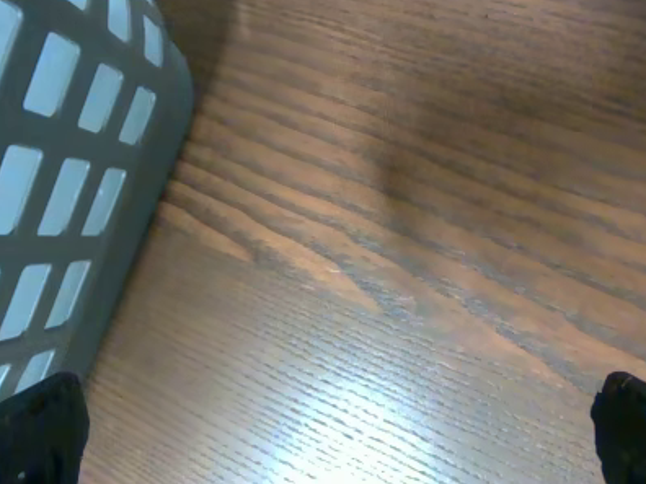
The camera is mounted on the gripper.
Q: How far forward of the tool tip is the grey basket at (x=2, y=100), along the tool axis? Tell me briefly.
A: The approach-axis offset between the TCP and the grey basket at (x=2, y=100) is 0.053 m.
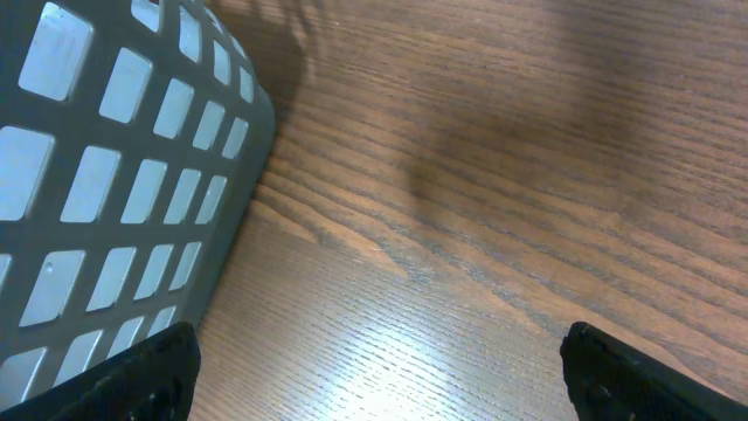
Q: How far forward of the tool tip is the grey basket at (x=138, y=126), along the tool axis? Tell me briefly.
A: The approach-axis offset between the TCP and the grey basket at (x=138, y=126) is 0.053 m.
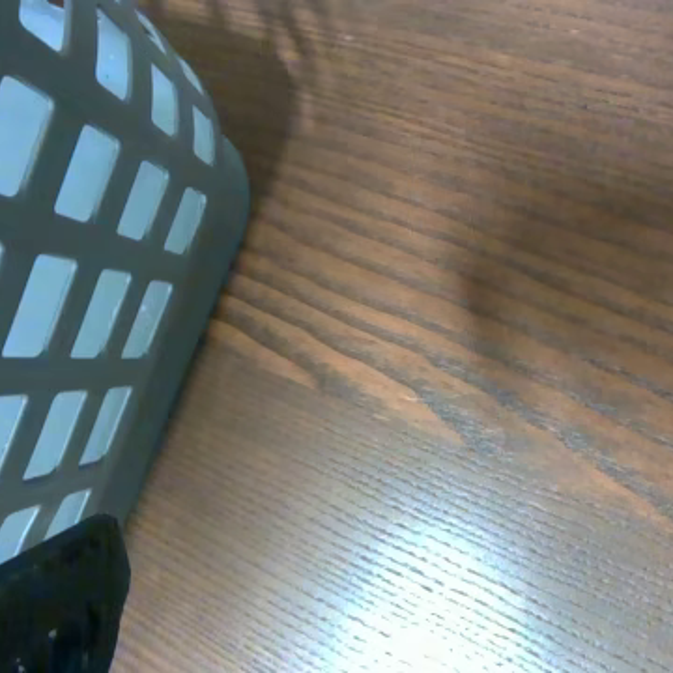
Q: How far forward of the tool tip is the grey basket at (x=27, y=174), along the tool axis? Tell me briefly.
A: The approach-axis offset between the TCP and the grey basket at (x=27, y=174) is 0.052 m.
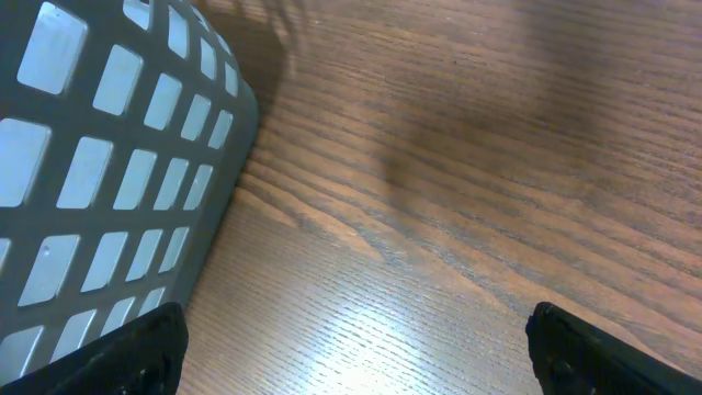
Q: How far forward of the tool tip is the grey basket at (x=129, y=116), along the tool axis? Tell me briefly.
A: The approach-axis offset between the TCP and the grey basket at (x=129, y=116) is 0.053 m.
